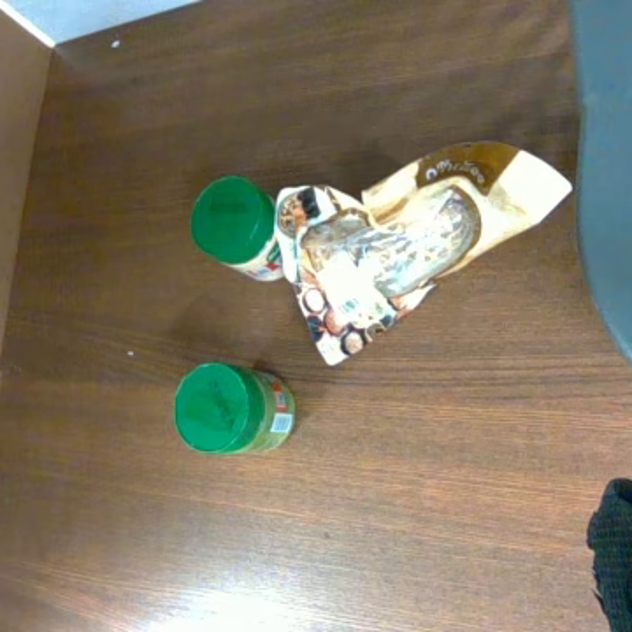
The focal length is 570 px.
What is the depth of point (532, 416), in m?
0.402
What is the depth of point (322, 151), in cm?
51.8
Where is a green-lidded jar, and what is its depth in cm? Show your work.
Pixel: (234, 406)
Endpoints: (176, 409), (294, 409)
Apparent size = 294 - 176 = 118 px
Real size ~ 9.3 cm
Depth = focal length * real size / apparent size = 570 * 9.3 / 118 = 44.9 cm
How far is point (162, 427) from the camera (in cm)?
53.6
